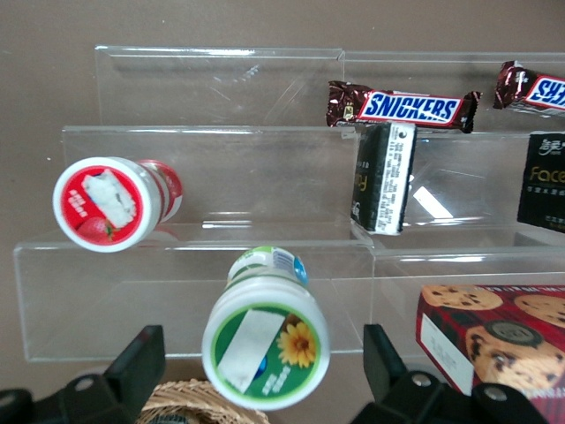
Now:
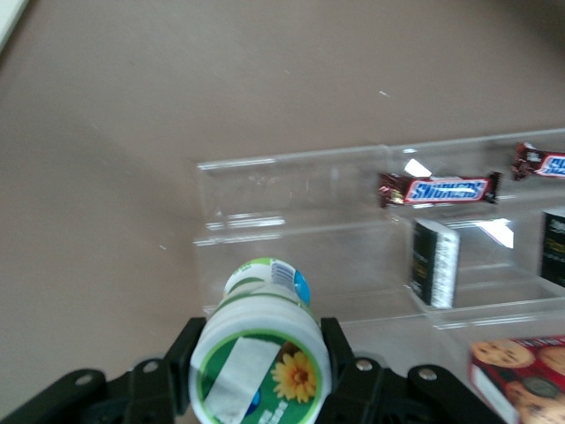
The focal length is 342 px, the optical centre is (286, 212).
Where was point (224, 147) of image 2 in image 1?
[136, 29]
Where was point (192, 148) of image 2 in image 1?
[92, 26]
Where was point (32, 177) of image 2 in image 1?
out of view
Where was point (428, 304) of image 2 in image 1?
[370, 229]
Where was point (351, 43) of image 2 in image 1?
out of view
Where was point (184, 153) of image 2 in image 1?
[81, 30]
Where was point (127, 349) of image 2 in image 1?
out of view
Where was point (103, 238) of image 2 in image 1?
out of view
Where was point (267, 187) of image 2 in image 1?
[189, 90]
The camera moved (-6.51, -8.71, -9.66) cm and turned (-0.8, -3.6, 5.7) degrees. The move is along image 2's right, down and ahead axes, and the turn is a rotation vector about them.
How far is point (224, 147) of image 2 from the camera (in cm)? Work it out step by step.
In image 1: (136, 29)
Lens distortion: small
Corrected for the turn = (136, 29) rotated by (0.8, 3.6, -5.7) degrees = (143, 42)
Disparity in y = 42 − 147 = -105 px
Pixels from centre = 42 − 212 = -170 px
Depth = (focal length × move down − pixels from centre × move ahead) / disparity = (342 × (-8.71) − (-170) × (-9.66)) / (-105) = (-2978.82 − 1642.2) / (-105) = -4621.02 / (-105) = 44.0 cm
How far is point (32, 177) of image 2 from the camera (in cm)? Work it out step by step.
In image 1: out of view, so can't triangulate
Estimated depth ≈ 43.8 cm
